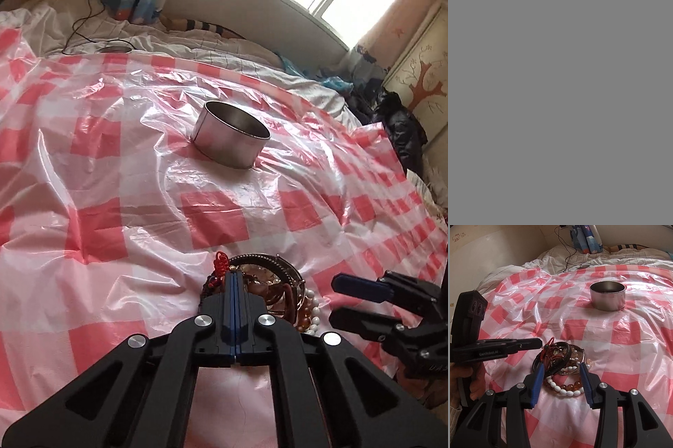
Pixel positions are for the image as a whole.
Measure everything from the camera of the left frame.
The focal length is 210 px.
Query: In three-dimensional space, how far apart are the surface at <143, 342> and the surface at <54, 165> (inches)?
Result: 6.9 in
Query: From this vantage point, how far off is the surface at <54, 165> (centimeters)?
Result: 14.3 cm
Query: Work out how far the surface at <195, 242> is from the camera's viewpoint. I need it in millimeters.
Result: 177 mm
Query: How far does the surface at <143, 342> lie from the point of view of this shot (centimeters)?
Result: 6.5 cm
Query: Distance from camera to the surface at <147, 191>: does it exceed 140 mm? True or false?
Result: True
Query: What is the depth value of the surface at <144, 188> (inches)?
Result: 7.0 in
